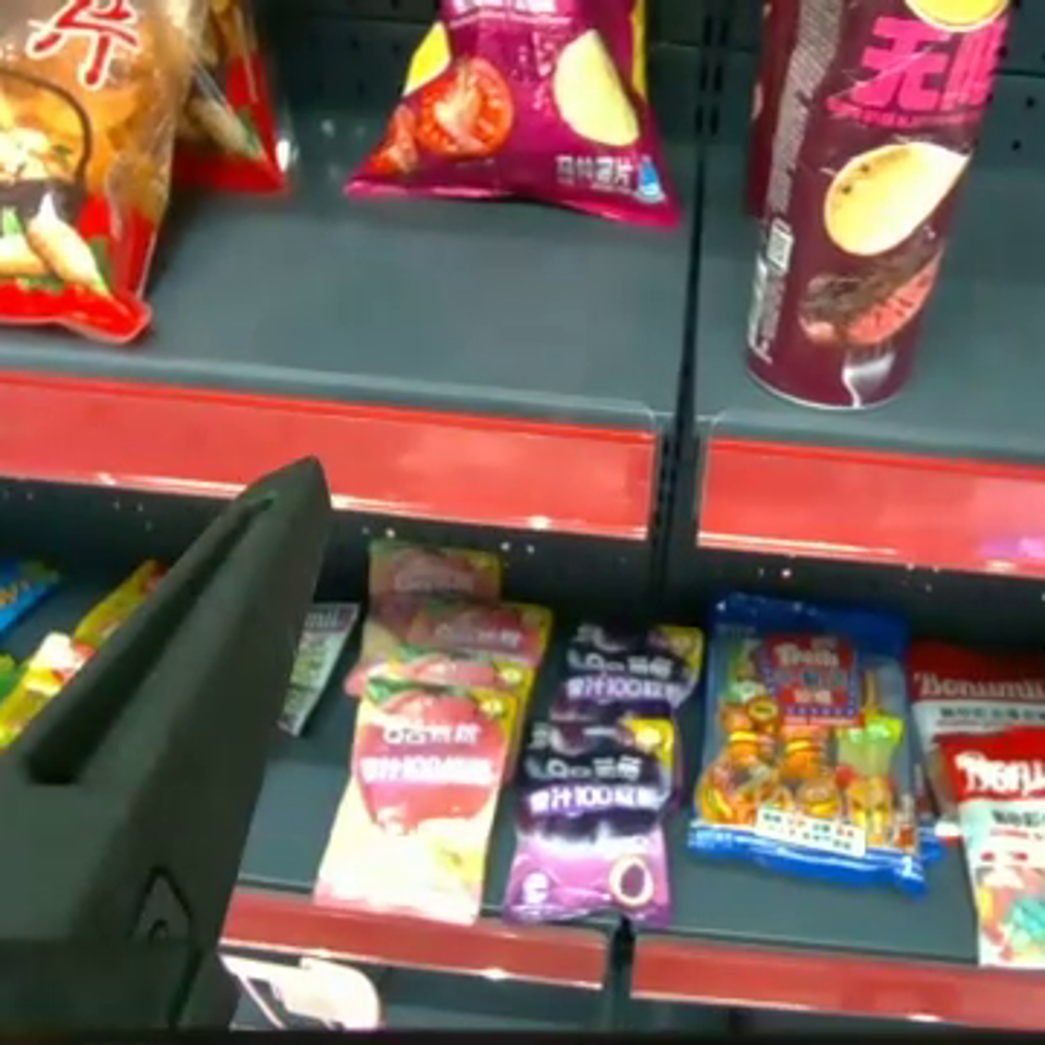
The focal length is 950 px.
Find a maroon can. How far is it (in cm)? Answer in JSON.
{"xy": [886, 74], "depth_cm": 27.5}
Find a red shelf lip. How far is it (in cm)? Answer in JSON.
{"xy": [474, 468], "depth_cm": 34.0}
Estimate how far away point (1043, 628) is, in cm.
79.7
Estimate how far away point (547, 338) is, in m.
0.37
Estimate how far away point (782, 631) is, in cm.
75.4
